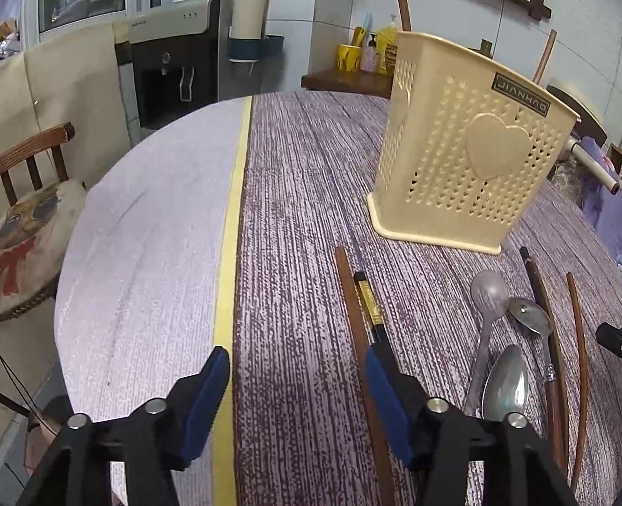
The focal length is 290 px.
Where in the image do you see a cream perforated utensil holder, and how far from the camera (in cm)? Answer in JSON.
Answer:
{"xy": [465, 150], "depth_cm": 16.3}

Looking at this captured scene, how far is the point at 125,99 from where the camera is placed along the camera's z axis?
2.227 feet

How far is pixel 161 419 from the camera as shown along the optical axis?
6.1cm

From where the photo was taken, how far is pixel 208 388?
84 mm

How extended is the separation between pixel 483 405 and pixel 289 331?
125 mm

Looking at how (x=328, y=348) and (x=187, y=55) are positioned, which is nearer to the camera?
(x=328, y=348)

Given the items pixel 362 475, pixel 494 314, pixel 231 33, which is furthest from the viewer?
pixel 231 33

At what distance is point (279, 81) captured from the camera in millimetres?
822

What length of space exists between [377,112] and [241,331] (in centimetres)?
48.4

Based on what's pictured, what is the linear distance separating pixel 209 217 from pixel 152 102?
78.5 centimetres

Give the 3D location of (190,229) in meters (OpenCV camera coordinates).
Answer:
(-0.091, -0.019, 0.205)

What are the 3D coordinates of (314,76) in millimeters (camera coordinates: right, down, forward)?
(17, -530, 746)

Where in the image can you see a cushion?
[20, 239]

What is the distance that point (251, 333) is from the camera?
0.497 feet

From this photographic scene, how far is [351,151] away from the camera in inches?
12.91

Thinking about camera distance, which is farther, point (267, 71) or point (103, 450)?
point (267, 71)

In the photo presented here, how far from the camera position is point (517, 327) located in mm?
173

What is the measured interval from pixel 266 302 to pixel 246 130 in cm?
27.4

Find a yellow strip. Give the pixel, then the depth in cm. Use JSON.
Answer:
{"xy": [230, 225], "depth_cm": 21.3}

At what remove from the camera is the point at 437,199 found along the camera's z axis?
0.197 meters
